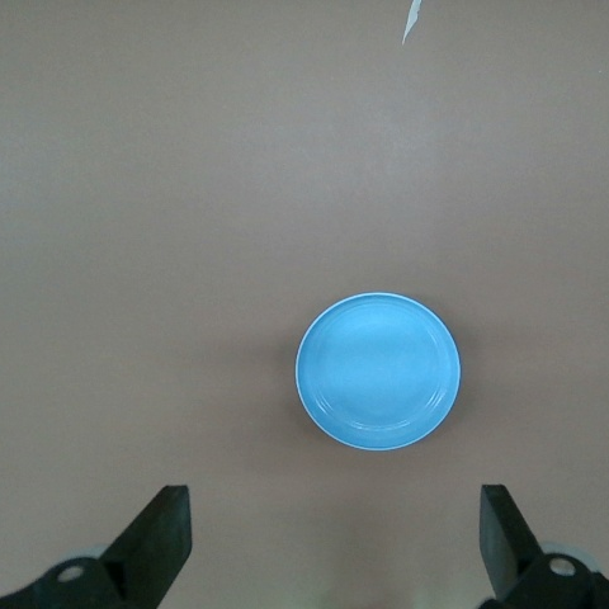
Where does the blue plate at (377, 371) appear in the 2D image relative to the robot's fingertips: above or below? above
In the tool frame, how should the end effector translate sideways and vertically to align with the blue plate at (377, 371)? 0.021 m right, then 0.053 m down
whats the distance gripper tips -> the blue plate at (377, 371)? roughly 0.448 m
